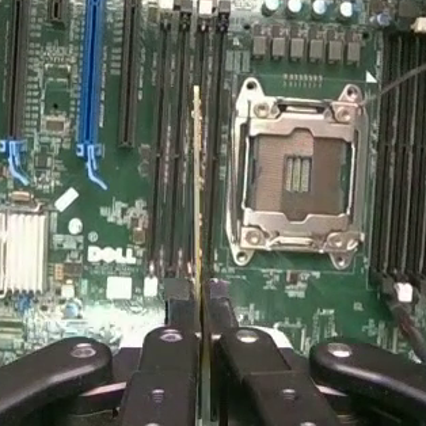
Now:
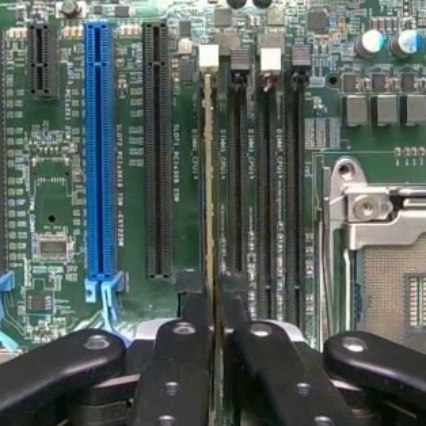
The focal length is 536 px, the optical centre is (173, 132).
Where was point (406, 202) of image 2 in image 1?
[287, 108]
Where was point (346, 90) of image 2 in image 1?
[254, 34]
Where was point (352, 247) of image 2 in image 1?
[251, 134]
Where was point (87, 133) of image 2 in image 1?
[84, 50]
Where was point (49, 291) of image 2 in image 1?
[50, 154]
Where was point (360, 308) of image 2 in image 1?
[254, 176]
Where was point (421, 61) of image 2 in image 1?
[303, 19]
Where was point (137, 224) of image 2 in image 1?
[113, 112]
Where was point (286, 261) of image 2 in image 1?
[209, 142]
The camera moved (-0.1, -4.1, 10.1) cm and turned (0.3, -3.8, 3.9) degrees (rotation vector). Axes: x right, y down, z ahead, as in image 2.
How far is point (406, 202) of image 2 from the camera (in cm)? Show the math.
Match in image 1: (287, 108)
Lens distortion: small
Corrected for the turn = (287, 108) rotated by (-0.3, 3.8, -3.9) degrees = (323, 101)
Shift in y = 101 − 202 = -101 px
Pixels from centre = 101 − 132 = -31 px
Depth = (focal length × move down − pixels from centre × move ahead) / shift = (536 × (-4.1) − (-31) × 10.1) / (-101) = (-2197.6 − (-313.1)) / (-101) = -1884.5 / (-101) = 18.7 cm
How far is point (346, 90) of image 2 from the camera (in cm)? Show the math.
Match in image 1: (254, 34)
Lens distortion: small
Corrected for the turn = (254, 34) rotated by (-0.3, 3.8, -3.9) degrees = (284, 29)
Shift in x = 284 − 346 = -62 px
Pixels from centre = 284 − 173 = 111 px
Depth = (focal length × move right − pixels from centre × move ahead) / shift = (536 × (-0.1) − 111 × 10.1) / (-62) = (-53.6 − 1121.1) / (-62) = -1174.7 / (-62) = 18.9 cm
